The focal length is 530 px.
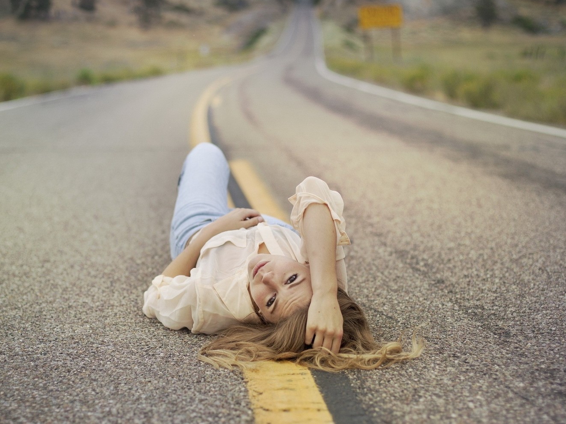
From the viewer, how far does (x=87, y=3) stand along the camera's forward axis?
58.0 feet

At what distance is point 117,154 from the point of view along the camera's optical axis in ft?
20.7

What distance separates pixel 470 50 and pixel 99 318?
45.7 meters

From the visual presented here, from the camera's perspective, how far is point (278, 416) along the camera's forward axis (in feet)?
5.23

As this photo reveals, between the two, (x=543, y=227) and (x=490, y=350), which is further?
(x=543, y=227)

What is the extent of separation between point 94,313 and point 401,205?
2.50 meters

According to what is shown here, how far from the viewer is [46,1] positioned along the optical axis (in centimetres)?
1243

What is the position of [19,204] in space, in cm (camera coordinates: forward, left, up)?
(428, 215, 6)

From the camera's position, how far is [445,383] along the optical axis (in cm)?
176

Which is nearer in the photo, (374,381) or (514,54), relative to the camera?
(374,381)

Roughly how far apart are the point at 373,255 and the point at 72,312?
165 cm

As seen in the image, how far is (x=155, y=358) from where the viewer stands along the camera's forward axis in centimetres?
197

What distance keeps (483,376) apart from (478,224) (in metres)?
1.95

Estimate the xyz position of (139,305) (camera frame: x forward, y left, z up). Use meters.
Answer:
(2.51, 0.69, -0.45)

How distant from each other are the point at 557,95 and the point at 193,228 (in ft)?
24.0

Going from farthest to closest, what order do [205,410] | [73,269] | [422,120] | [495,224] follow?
[422,120]
[495,224]
[73,269]
[205,410]

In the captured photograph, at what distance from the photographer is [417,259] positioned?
9.78 ft

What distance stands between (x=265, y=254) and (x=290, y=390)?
563 millimetres

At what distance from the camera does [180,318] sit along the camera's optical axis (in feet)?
7.21

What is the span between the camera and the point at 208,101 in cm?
1226

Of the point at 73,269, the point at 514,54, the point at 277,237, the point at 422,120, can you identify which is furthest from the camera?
the point at 514,54

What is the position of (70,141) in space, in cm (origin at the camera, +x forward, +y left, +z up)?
(714, 291, 96)

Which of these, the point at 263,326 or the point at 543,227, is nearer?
the point at 263,326
